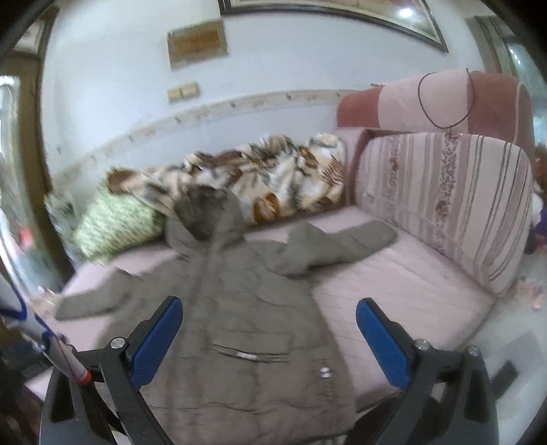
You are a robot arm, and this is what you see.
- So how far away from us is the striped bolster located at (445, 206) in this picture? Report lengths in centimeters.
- 41.5 cm
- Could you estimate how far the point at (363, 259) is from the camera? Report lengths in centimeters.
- 53.9 cm
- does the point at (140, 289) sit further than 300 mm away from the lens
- Yes
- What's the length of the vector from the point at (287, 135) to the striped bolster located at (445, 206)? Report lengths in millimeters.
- 867 mm
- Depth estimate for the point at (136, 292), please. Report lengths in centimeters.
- 49.1 cm
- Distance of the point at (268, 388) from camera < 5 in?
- No
